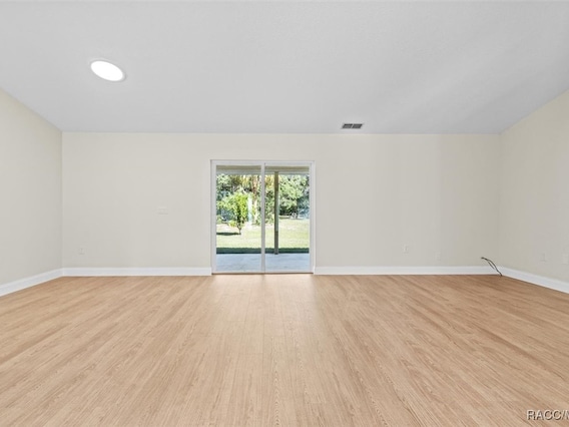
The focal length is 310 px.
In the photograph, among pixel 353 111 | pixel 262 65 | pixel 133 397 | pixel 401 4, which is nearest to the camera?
pixel 133 397

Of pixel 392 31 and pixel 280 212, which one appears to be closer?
pixel 392 31

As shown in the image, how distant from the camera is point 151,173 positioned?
5.43 m

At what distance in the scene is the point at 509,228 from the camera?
214 inches

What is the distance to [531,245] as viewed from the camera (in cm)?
502

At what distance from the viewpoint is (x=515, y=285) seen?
4.80 metres

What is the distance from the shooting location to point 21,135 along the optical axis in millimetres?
4451

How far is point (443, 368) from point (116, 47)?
4455 millimetres

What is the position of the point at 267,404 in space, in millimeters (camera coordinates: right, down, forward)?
(-96, 1094, 1758)

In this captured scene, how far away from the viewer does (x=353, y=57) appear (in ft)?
12.0

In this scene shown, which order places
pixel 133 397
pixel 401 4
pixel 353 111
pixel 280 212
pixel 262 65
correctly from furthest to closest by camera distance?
pixel 280 212
pixel 353 111
pixel 262 65
pixel 401 4
pixel 133 397

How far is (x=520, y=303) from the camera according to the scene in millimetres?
3848

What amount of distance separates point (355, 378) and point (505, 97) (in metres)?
4.72

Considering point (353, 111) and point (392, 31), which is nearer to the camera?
point (392, 31)

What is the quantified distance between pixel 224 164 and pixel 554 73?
16.3ft

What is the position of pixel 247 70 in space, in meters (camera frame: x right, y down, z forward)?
(-0.47, -1.81, 3.87)

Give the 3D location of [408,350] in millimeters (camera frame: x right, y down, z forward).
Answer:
(990, 1095, 2473)

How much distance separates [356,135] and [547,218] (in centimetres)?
321

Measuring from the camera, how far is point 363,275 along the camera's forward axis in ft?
18.0

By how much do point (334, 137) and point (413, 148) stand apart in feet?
4.80

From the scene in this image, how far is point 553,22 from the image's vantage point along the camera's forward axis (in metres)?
3.30

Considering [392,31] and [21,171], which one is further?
[21,171]

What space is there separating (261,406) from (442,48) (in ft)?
13.1
